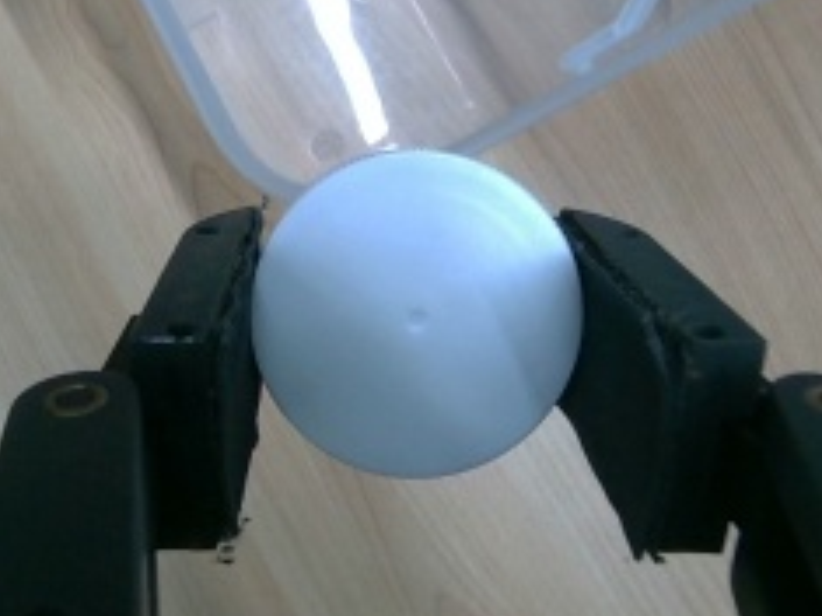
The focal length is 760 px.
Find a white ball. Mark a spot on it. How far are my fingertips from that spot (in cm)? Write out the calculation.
Where the fingertips would meet: pixel (401, 264), depth ~ 11.2 cm
White ball: pixel (417, 281), depth ~ 8.7 cm
Ahead = object depth - fingertip depth = 8.7 - 11.2 = -2.5 cm
Right of the fingertips ~ 0.0 cm
Down from the fingertips ~ 0.1 cm
Distance = sqrt(ahead**2 + right**2 + down**2) = sqrt((-2.5)**2 + 0.0**2 + 0.1**2) = 2.5 cm
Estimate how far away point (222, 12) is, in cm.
28.6
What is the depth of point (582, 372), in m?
0.091
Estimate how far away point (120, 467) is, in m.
0.060
